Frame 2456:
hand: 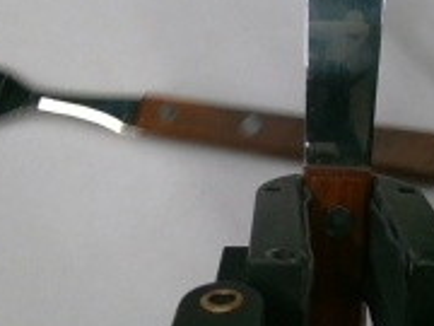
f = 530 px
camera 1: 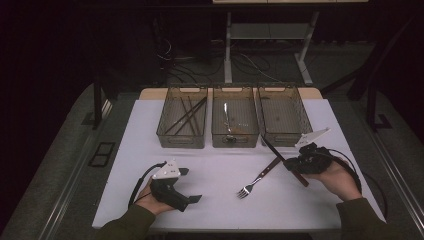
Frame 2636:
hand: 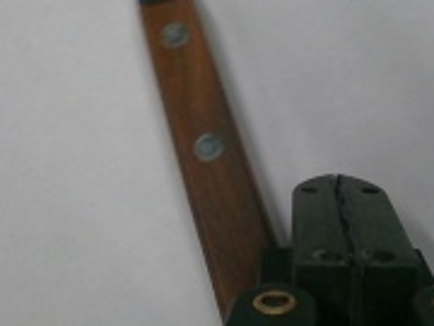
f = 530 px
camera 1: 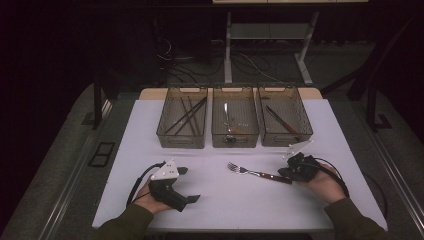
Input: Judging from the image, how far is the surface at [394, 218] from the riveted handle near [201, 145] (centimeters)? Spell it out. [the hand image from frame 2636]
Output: five centimetres
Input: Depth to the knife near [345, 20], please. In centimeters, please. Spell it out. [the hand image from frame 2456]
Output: eight centimetres
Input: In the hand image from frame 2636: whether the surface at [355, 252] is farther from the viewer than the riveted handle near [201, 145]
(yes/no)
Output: no
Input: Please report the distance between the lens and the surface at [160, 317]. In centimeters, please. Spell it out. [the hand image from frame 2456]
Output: sixteen centimetres
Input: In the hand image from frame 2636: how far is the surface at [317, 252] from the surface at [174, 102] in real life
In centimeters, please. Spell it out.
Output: six centimetres
